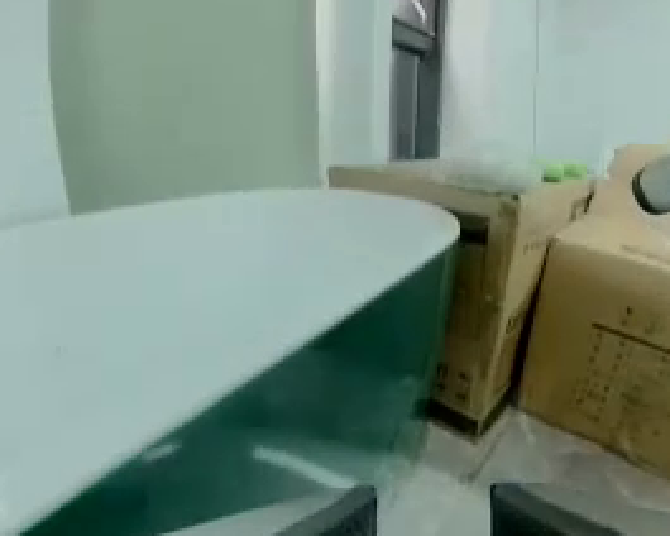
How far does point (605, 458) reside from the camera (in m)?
0.629

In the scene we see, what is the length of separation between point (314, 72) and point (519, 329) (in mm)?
940

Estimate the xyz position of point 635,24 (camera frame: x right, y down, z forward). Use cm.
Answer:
(199.2, -183.0, 196.2)

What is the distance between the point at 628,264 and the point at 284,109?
3.155ft

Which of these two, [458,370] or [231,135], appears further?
[231,135]

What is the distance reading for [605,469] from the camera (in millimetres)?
604

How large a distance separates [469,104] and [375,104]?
0.850 m

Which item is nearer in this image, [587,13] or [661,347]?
[661,347]

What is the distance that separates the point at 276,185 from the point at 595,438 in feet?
3.521

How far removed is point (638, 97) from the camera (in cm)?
210.6

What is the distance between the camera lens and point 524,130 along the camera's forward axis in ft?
6.813

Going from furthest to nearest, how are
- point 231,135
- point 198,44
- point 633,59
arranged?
point 633,59 > point 231,135 > point 198,44

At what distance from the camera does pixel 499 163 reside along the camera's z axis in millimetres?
615

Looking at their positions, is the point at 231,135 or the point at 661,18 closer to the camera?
the point at 231,135

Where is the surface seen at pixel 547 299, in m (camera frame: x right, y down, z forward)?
(0.421, 0.058, 0.684)

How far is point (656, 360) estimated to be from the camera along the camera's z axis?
0.534m

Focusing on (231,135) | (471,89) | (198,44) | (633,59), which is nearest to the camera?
(198,44)

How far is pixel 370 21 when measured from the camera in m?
0.993

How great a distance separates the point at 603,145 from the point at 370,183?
258.5 cm

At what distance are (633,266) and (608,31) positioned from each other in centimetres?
269.8

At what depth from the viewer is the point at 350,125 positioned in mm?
1129

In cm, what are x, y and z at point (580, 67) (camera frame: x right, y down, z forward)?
(170.4, -154.5, 229.4)

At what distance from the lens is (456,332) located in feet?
2.272
